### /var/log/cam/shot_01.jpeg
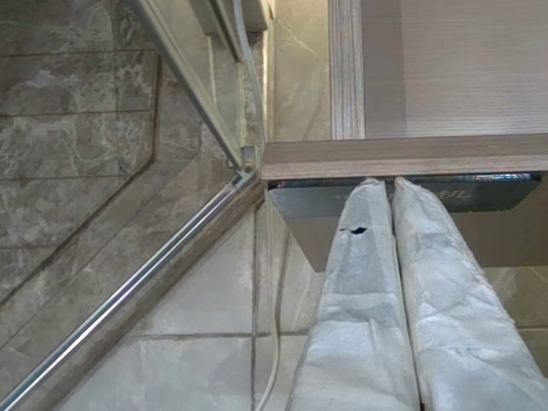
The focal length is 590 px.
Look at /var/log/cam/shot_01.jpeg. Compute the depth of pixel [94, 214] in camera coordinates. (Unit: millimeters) 679 mm.
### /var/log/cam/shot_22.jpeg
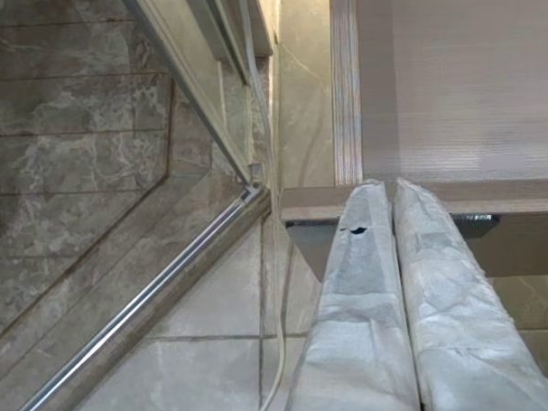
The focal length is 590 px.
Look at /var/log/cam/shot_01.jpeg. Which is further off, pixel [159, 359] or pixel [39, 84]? Pixel [39, 84].
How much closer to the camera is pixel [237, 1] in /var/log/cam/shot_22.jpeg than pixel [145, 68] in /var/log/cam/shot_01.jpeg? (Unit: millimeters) 120 mm.
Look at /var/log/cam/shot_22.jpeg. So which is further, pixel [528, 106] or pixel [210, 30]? Pixel [210, 30].
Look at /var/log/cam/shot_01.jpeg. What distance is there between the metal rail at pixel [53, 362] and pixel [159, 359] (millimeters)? 105 mm.
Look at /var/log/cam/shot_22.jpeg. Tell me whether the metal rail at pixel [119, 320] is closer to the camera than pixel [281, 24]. Yes.
